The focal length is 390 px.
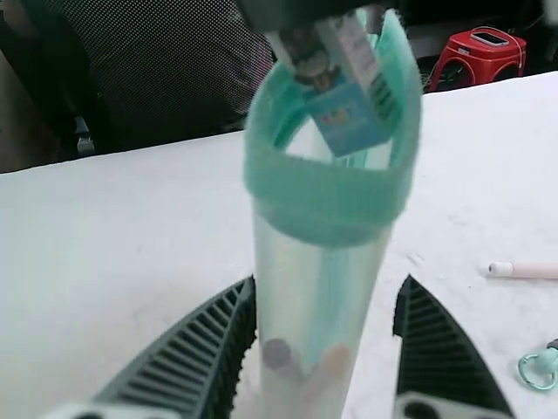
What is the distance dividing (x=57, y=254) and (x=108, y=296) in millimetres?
78

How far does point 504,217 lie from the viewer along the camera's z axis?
360 millimetres

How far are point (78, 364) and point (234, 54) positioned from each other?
47.2 centimetres

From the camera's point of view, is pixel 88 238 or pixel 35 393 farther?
pixel 88 238

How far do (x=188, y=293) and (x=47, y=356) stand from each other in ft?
0.340

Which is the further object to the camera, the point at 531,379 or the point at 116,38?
the point at 116,38

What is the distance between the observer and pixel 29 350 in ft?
0.918

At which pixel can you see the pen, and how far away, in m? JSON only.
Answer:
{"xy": [525, 270], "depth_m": 0.305}

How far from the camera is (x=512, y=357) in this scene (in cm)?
25.7

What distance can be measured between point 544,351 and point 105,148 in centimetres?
69.6

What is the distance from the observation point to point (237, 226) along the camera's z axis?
368 mm

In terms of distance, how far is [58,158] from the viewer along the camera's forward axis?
1.319m

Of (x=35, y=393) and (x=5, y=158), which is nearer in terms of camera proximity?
(x=35, y=393)

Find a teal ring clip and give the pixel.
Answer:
[538,366]

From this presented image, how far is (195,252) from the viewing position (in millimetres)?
345

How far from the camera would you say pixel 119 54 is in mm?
553

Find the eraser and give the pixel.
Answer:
(342, 82)

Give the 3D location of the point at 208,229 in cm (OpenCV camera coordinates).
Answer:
(-6.6, 1.7, 36.7)

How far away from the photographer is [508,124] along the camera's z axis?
49.1cm

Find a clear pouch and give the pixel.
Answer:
(317, 288)

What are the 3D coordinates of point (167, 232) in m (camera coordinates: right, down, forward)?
(-0.104, 0.020, 0.366)
